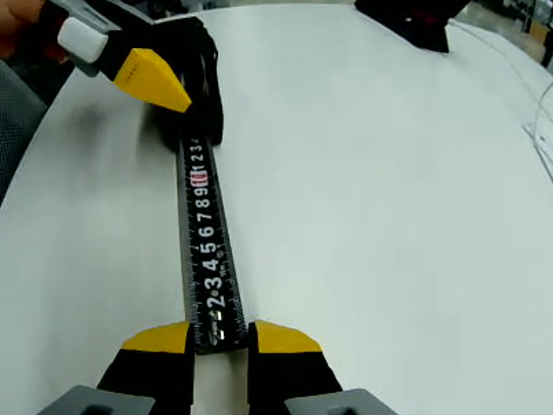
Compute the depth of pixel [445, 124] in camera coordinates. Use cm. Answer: 23.9 centimeters.
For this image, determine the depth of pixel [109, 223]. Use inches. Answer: 6.4 inches.
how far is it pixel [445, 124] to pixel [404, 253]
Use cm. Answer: 15.4 centimeters.
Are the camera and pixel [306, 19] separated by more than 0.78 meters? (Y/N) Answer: N.
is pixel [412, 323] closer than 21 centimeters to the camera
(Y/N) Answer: Y.
